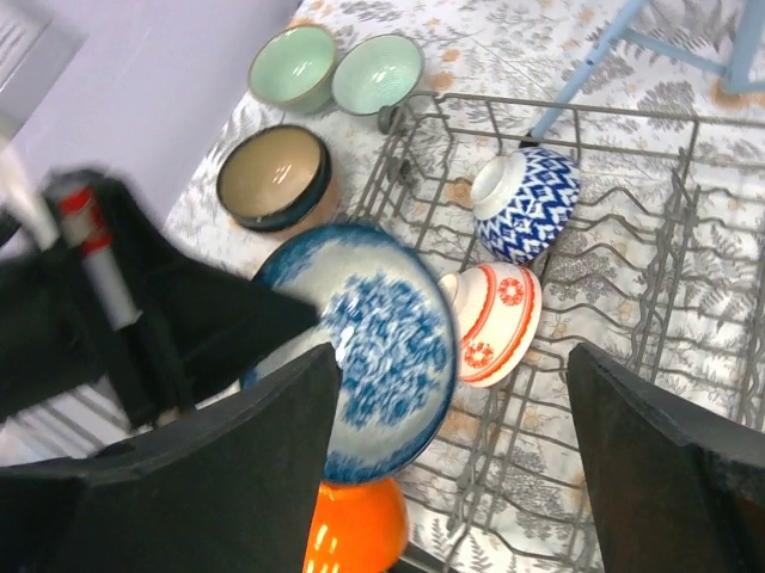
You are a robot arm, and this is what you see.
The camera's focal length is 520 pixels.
Q1. Which is closer to your fingertips, the orange bowl at pixel (359,518) or the patterned bowl at pixel (346,267)?
A1. the patterned bowl

